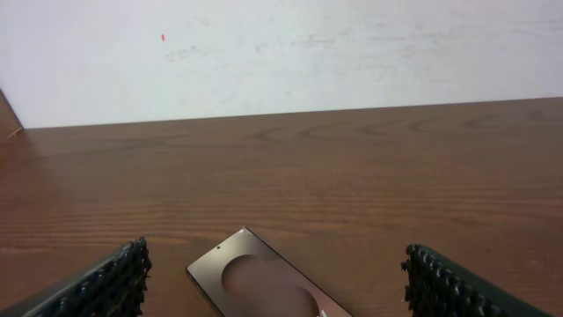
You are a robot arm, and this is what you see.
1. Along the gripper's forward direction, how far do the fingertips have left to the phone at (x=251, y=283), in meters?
0.112 m
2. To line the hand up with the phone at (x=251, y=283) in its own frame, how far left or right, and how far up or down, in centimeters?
left 2.9 cm and down 14.3 cm
